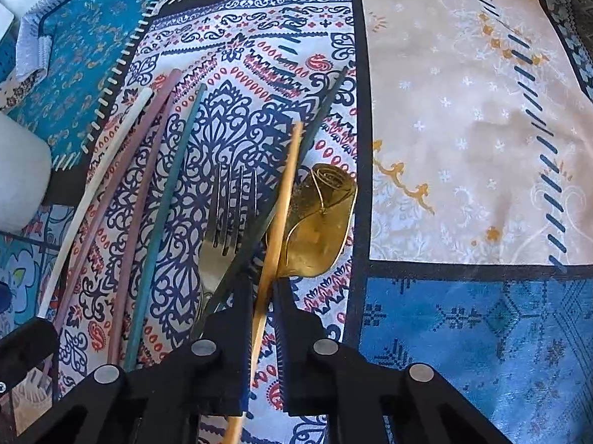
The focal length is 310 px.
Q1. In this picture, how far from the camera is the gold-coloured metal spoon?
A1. 4.8 inches

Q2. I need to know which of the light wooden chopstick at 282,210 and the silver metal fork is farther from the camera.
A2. The silver metal fork

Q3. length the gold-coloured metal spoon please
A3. 1.8 inches

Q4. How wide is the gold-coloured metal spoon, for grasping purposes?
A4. 1.0 inches

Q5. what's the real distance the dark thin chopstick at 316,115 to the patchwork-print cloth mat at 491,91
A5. 3.9 inches

